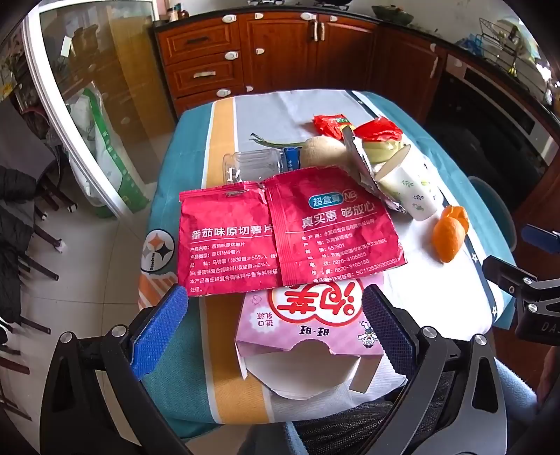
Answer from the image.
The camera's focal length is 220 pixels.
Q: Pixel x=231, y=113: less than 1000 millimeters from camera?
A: Yes.
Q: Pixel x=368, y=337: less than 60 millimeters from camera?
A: No.
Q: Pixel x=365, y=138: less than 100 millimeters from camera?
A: No.
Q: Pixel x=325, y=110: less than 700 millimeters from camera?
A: Yes.
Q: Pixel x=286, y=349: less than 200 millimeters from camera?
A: Yes.
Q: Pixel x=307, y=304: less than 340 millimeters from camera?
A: Yes.
